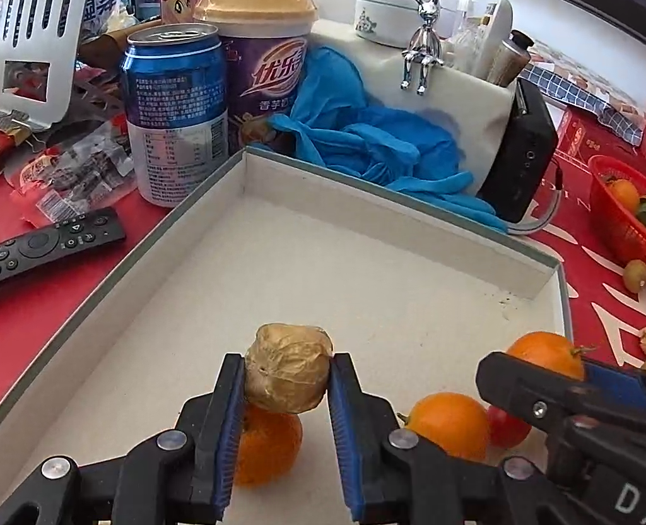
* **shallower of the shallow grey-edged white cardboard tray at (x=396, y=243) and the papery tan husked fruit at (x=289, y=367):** papery tan husked fruit
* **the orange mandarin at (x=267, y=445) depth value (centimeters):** 11.5
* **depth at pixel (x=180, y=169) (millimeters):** 213
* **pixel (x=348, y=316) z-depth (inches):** 7.6
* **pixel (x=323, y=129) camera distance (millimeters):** 259
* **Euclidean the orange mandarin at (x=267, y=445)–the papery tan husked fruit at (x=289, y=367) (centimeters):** 3.3
